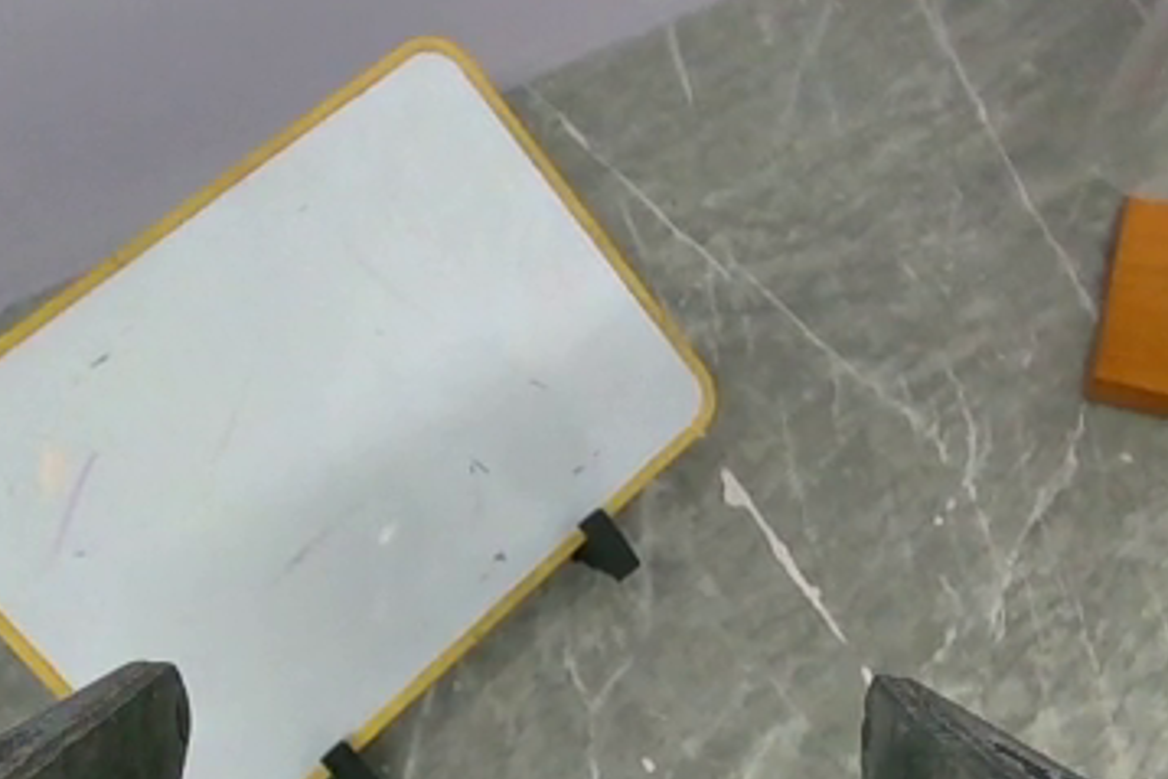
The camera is 518mm above the counter.
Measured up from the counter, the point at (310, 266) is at 115mm.
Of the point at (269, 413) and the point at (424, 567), the point at (424, 567) is lower.
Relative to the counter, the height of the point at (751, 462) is 0mm.
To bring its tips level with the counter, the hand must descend 377mm.
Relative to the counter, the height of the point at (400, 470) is 67mm.
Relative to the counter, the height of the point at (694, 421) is 26mm.
